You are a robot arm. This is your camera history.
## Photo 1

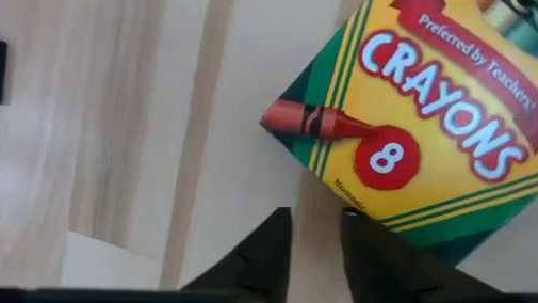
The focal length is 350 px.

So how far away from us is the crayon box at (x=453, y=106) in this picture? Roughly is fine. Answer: Roughly 8 centimetres
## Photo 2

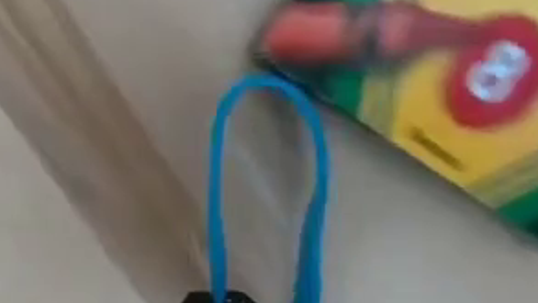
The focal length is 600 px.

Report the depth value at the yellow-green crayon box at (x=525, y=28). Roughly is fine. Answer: Roughly 10 centimetres
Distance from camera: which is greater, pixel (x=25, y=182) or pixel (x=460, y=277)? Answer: Pixel (x=460, y=277)
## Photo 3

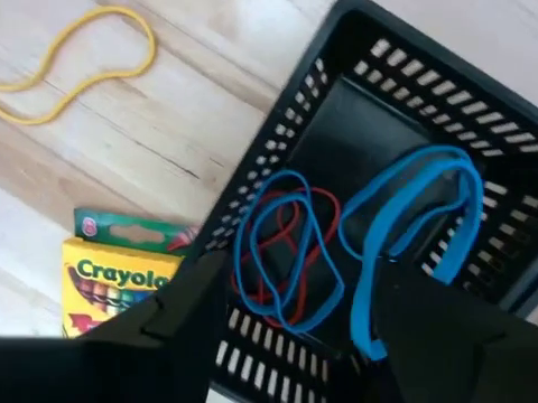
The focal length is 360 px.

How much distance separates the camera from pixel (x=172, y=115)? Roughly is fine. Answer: Roughly 18 centimetres
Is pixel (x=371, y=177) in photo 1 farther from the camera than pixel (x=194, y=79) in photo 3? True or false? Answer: False
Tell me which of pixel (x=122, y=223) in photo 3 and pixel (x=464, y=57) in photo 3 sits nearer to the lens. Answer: Pixel (x=464, y=57) in photo 3
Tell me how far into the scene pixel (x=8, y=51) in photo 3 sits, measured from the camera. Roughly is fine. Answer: Roughly 18 centimetres
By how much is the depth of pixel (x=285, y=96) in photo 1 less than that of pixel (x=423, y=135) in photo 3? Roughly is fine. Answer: 8 centimetres
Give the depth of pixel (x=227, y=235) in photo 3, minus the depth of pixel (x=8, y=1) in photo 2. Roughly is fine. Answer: 7 centimetres
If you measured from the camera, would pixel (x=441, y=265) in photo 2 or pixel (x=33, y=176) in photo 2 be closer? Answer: Pixel (x=33, y=176) in photo 2
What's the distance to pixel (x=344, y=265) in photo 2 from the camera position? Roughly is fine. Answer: Roughly 12 centimetres
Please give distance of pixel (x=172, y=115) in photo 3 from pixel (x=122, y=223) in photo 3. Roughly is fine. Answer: Roughly 6 centimetres
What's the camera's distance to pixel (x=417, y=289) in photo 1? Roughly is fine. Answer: Roughly 6 centimetres
